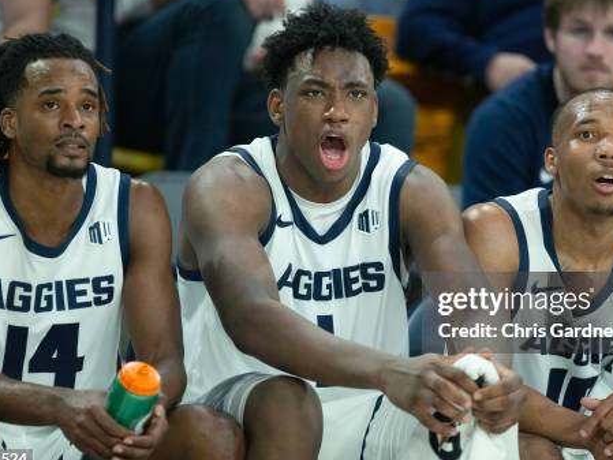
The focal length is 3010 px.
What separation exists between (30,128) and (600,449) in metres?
1.77

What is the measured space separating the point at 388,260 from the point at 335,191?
9.9 inches

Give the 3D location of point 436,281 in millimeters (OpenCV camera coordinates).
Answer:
(358, 143, 8301)

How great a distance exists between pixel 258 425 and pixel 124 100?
451 cm

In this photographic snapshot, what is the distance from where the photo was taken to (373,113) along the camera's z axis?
336 inches

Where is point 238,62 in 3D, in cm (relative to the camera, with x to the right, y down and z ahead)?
(-26, -65, 1157)

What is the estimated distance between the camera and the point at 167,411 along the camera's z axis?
777 centimetres

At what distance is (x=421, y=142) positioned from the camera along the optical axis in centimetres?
1308

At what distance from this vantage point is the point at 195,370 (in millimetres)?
8763

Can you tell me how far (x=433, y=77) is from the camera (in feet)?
42.7

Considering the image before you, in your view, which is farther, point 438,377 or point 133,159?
point 133,159

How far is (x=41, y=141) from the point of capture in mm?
8206

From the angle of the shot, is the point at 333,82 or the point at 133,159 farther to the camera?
the point at 133,159

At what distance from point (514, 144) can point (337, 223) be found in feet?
7.25

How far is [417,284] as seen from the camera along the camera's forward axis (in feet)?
34.7

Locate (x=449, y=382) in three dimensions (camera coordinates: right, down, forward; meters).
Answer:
(0.34, 0.36, 7.14)

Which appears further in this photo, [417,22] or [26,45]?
[417,22]

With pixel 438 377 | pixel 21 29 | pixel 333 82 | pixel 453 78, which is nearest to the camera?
pixel 438 377

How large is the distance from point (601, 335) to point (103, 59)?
3094mm

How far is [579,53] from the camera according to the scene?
35.4 feet

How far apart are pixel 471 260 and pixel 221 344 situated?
804 millimetres

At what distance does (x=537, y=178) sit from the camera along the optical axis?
35.2 feet

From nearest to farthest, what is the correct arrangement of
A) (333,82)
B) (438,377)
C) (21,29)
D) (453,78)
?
(438,377) → (333,82) → (21,29) → (453,78)
